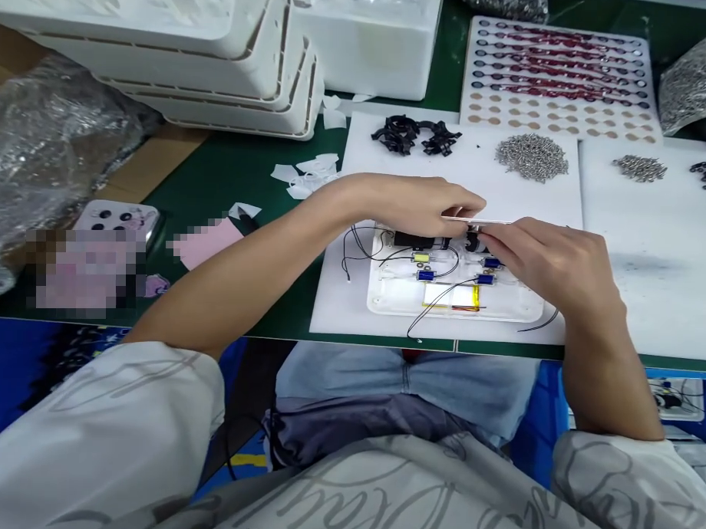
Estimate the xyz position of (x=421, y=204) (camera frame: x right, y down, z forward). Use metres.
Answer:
(0.053, -0.062, 0.177)

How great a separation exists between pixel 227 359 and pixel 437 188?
679mm

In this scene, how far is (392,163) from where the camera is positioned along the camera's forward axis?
11.73 inches

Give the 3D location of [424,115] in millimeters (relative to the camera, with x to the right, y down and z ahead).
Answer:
(100, -280, 316)

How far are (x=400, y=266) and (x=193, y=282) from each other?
177 mm

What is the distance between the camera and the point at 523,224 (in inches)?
6.73

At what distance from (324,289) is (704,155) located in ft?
1.877

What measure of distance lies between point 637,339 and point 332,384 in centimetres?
41.2

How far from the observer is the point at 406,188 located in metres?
0.173

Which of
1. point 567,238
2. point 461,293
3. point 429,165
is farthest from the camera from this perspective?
point 429,165

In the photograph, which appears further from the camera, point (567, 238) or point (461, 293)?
point (461, 293)

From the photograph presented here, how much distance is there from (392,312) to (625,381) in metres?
0.242

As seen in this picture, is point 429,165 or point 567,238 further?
point 429,165

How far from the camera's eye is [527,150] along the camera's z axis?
0.264 m

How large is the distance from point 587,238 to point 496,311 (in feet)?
0.425

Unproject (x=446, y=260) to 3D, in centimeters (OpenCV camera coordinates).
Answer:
(10.6, -0.7, 25.7)

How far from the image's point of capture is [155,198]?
362 mm

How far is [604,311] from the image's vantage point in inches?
6.27

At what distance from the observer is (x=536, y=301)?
0.731 feet

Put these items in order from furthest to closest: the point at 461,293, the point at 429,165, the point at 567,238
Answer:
the point at 429,165 → the point at 461,293 → the point at 567,238

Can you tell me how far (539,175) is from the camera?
259 mm

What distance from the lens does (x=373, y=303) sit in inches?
9.98
